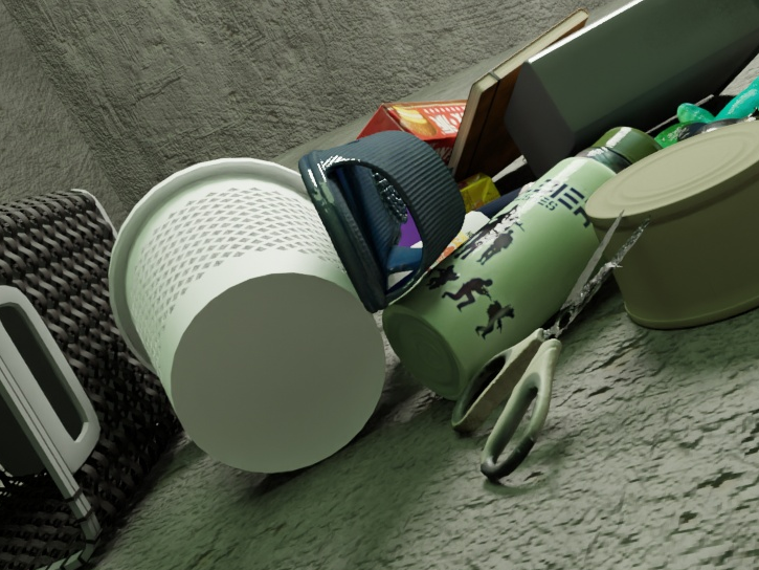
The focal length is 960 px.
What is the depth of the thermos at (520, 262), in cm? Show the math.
Edge pixels: (405, 371), (658, 146)
True span across the view ≈ 22.6 cm
Span in pixels = sqrt((658 - 405)^2 + (371 - 146)^2) = 339 px
Distance from the camera = focal length * true span / span in pixels = 960 * 22.6 / 339 = 64.0 cm
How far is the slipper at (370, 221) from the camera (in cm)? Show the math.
Edge pixels: (311, 151), (386, 308)
True span across the view ≈ 11.5 cm
Span in pixels = sqrt((386 - 311)^2 + (308 - 151)^2) = 174 px
Distance from the camera = focal length * true span / span in pixels = 960 * 11.5 / 174 = 63.4 cm
